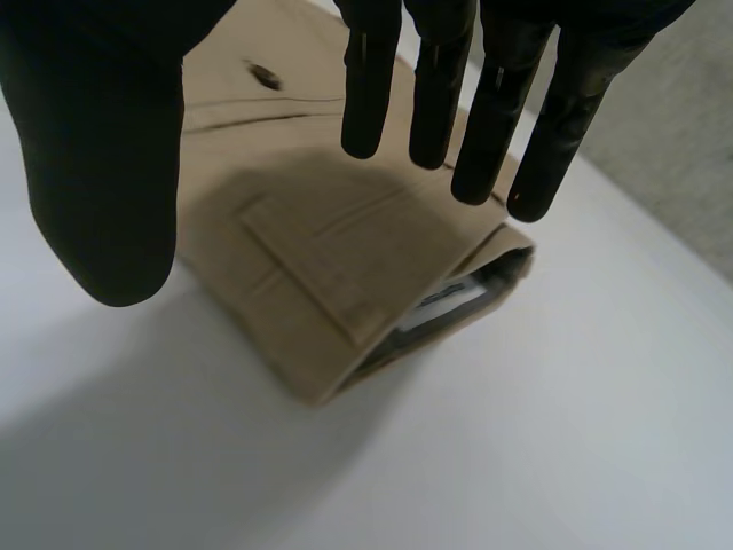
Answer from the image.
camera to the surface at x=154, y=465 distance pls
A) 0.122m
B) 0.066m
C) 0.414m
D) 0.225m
D) 0.225m
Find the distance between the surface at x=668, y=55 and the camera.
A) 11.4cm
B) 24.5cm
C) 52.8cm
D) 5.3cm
C) 52.8cm
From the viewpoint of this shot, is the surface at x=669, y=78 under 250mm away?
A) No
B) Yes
A) No
